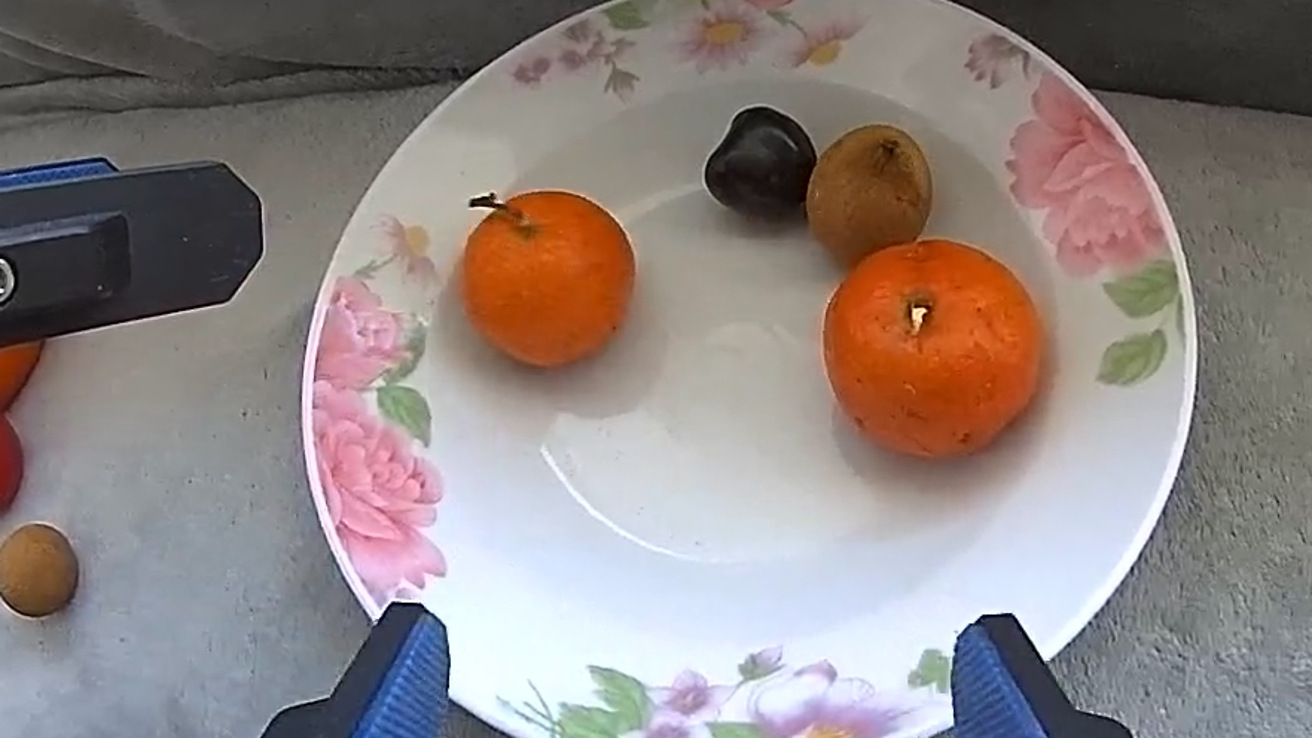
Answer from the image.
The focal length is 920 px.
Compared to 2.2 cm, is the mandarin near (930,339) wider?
Yes.
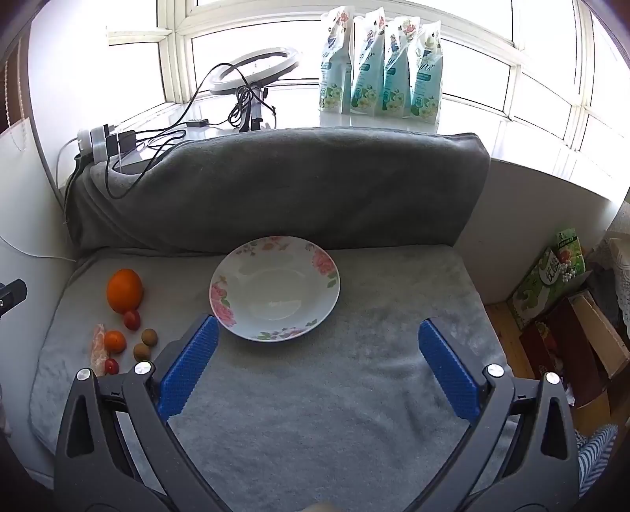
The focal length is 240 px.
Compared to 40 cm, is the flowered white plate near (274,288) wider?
No.
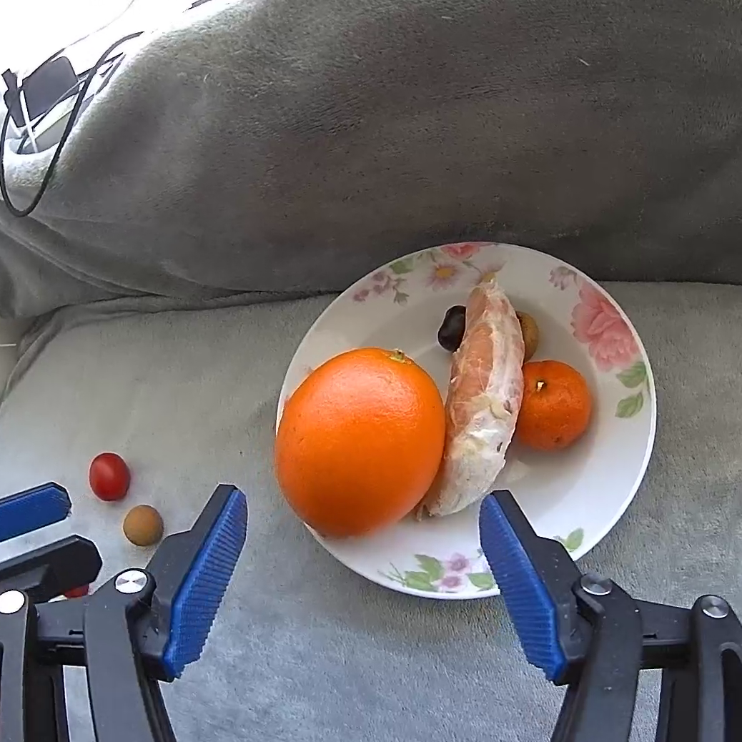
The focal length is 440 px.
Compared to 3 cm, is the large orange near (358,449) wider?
Yes.
